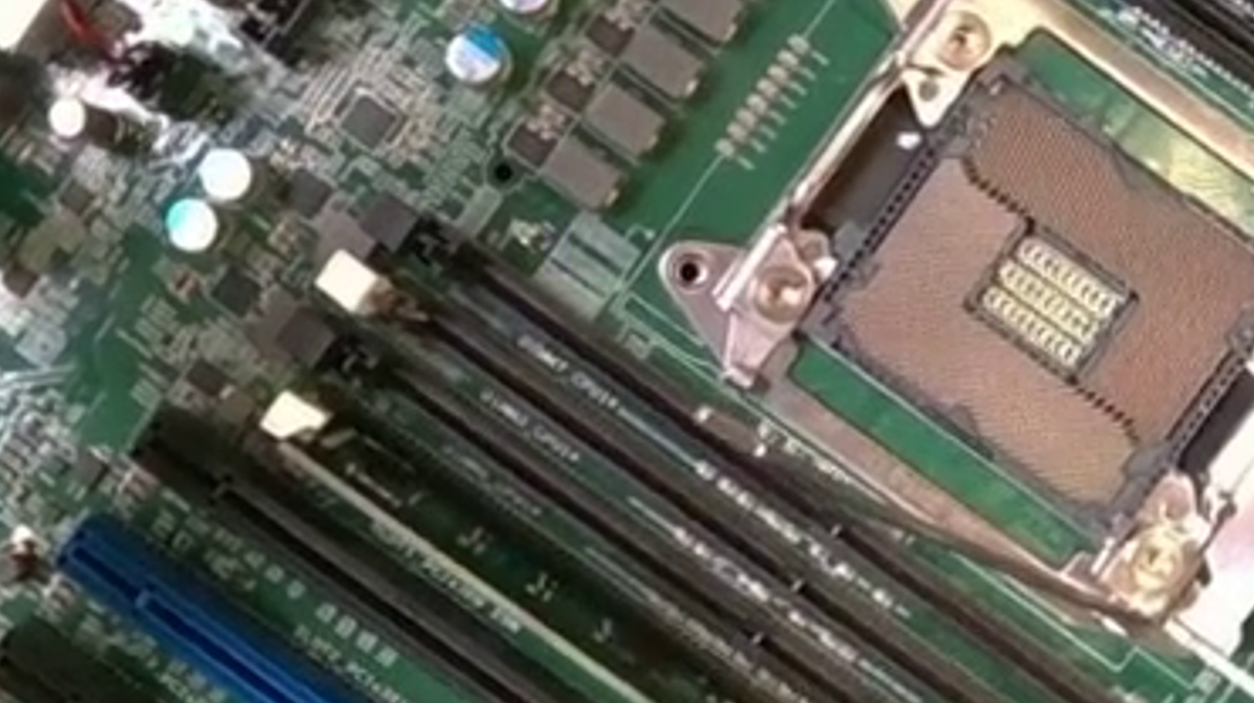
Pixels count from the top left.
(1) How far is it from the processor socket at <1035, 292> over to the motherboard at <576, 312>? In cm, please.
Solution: approx. 7 cm
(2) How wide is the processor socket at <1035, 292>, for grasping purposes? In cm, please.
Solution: approx. 6 cm
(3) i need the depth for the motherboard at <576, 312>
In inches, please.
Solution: approx. 8 in
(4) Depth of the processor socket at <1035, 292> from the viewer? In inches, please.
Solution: approx. 8 in
